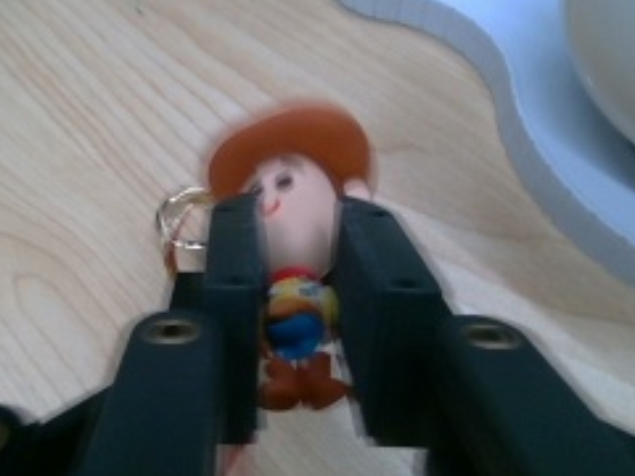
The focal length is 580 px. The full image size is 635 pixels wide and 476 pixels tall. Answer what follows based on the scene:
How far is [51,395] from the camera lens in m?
0.15

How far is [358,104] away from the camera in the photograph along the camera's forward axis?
0.21 metres

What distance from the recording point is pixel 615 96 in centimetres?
15.5

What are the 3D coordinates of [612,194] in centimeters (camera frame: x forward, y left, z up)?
(17.9, -8.6, 1.3)

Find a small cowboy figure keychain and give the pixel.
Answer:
(292, 226)

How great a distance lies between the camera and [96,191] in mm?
191

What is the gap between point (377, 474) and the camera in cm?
14.7

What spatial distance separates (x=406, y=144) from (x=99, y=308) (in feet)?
0.38

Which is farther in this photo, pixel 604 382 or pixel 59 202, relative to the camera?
pixel 59 202

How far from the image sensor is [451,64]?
228 mm

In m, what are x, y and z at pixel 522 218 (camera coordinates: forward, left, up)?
(0.190, -0.064, 0.006)

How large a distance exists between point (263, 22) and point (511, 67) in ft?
0.33

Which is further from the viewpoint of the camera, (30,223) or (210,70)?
(210,70)

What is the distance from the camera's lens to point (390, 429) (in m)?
0.08

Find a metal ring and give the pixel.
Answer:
(181, 215)

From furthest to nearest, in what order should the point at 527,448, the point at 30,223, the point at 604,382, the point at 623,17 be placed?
the point at 30,223 > the point at 604,382 > the point at 623,17 > the point at 527,448

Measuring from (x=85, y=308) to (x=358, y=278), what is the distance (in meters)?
0.11

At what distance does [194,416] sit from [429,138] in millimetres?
167

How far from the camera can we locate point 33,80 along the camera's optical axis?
220mm
